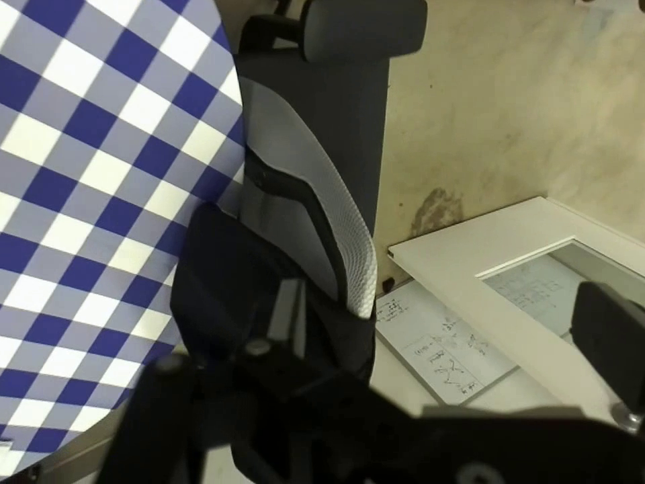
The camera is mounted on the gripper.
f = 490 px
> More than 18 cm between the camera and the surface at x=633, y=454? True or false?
False.
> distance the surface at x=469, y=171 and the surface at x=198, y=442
172 cm.
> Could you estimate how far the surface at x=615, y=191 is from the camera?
230 cm.
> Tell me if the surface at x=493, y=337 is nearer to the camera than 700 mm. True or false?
False.
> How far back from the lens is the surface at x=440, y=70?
142 cm.
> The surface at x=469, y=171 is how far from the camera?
171 cm.
